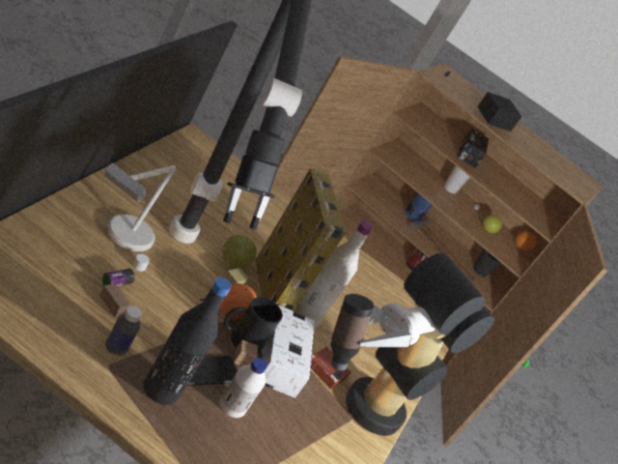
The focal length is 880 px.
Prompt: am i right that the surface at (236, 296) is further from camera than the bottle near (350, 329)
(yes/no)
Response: yes

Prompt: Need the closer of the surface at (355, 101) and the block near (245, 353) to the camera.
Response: the block near (245, 353)

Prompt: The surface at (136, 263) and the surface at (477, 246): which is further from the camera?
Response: the surface at (477, 246)

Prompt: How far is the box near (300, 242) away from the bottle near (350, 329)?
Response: 0.46 meters

